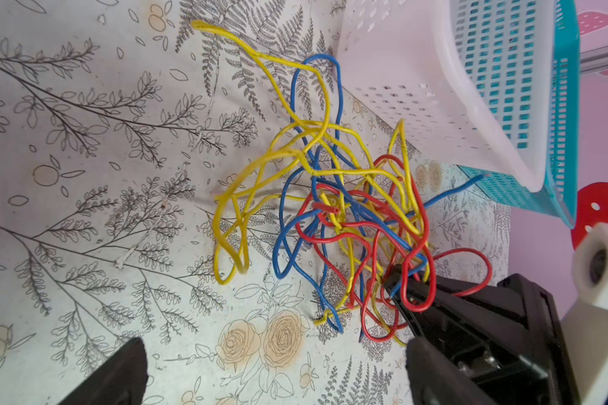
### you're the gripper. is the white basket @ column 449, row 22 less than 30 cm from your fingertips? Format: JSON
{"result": true}

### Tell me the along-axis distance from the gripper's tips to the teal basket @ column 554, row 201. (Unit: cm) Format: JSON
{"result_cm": 24.2}

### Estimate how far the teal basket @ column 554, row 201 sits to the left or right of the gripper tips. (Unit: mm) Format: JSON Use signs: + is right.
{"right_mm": 345}

